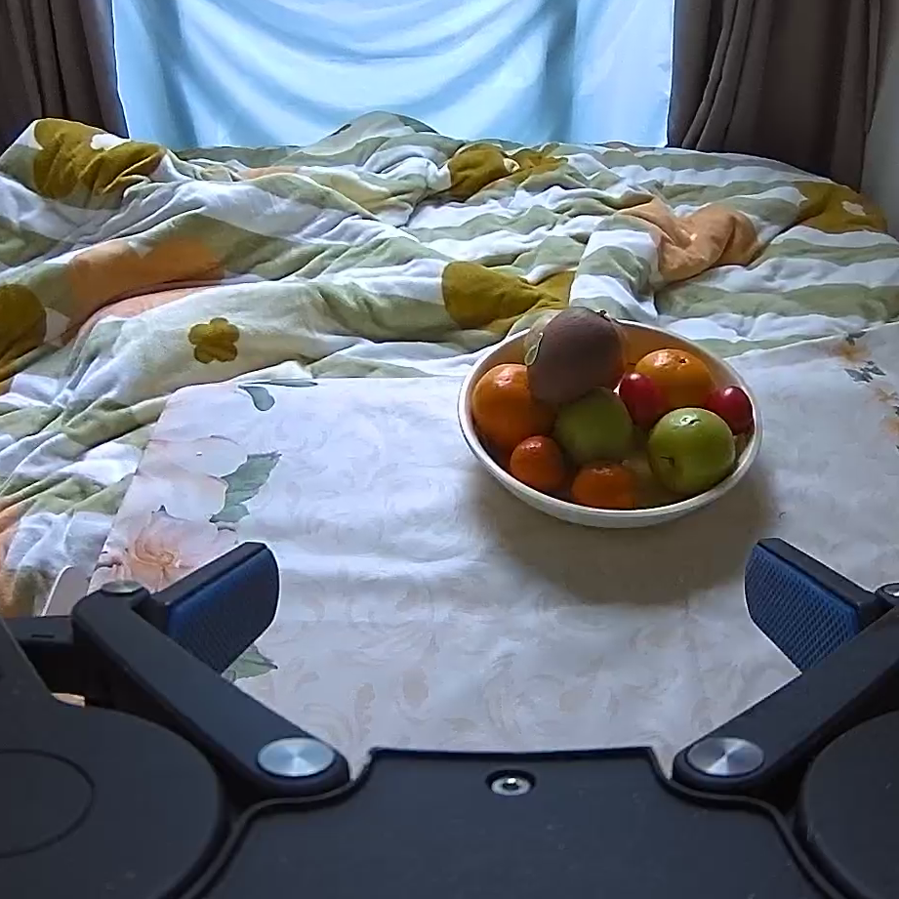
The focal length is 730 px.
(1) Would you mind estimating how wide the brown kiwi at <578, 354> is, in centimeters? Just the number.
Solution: 5.8
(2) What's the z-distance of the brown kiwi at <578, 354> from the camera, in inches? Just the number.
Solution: 16.7
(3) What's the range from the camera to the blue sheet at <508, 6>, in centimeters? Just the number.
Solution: 145.9
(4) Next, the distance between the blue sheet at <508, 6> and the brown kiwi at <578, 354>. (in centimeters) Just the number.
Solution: 131.8
